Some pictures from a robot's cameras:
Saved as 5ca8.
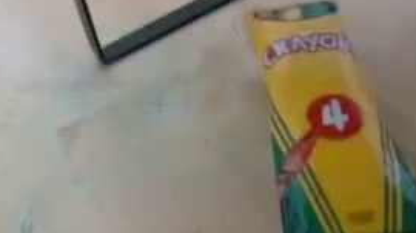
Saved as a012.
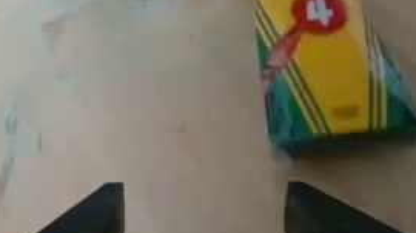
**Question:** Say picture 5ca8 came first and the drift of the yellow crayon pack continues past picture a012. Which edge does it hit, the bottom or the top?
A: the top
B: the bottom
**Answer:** A

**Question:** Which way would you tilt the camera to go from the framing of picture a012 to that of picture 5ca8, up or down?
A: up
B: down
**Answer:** A

